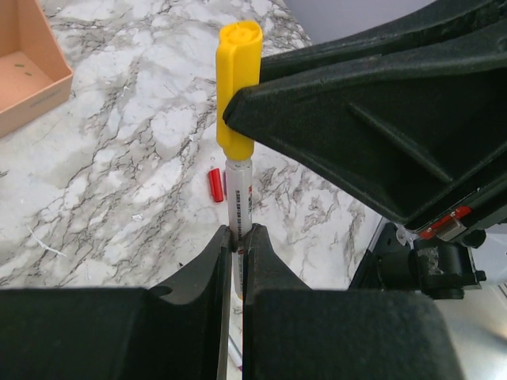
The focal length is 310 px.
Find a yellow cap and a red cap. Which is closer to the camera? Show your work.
Yellow cap: at (240, 47), depth ≈ 8.3 cm
Red cap: at (215, 178), depth ≈ 37.5 cm
Compare the depths: 8.3 < 37.5
Closer: yellow cap
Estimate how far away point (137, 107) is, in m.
0.354
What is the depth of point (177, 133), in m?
0.375
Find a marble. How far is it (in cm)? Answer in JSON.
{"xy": [103, 177], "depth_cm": 31.0}
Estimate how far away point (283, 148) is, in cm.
10.0
